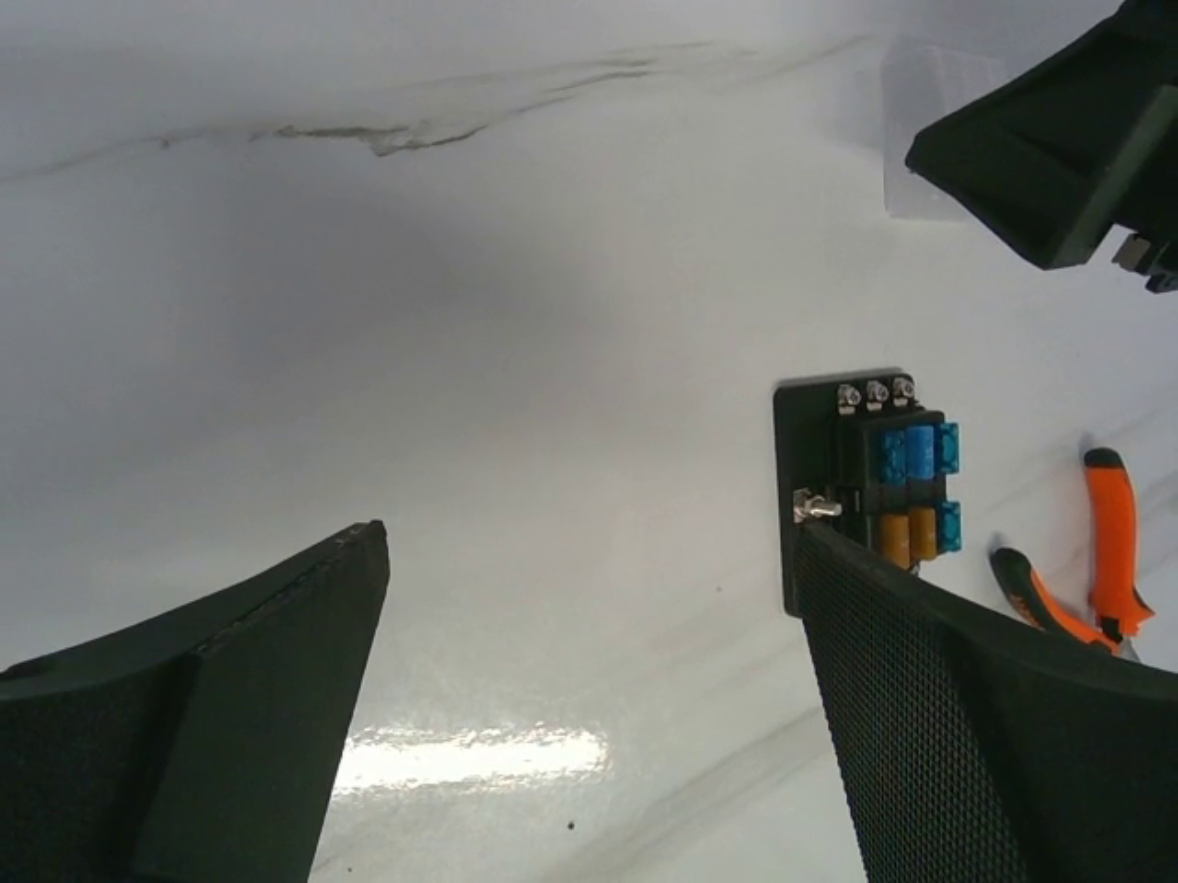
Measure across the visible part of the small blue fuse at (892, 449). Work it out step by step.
Actual size ≈ 1.9 cm
Opposite edges: (892, 431), (892, 484)
Size in the image = 484 - 431 = 53 px
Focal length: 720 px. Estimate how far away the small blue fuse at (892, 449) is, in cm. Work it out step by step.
Depth = focal length * actual size / size in the image = 720 * 1.9 / 53 = 25.8 cm
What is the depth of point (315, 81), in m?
0.18
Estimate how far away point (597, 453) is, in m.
0.23
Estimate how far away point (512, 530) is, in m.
0.21
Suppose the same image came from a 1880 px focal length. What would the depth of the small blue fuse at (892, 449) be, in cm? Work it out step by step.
Depth = focal length * actual size / size in the image = 1880 * 1.9 / 53 = 67.4 cm
